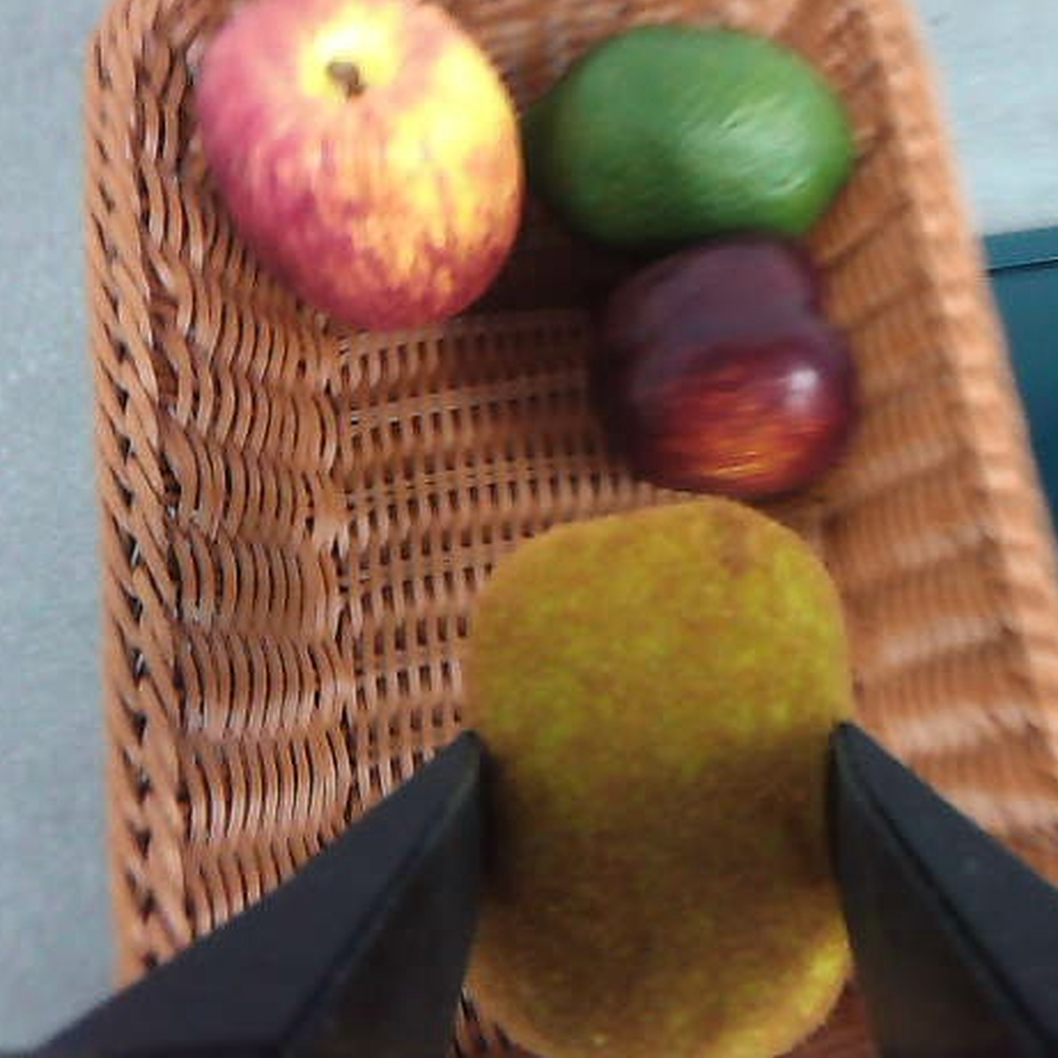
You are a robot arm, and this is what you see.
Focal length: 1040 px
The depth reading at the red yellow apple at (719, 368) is 23.1 centimetres.
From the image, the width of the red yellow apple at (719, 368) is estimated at 5.8 centimetres.
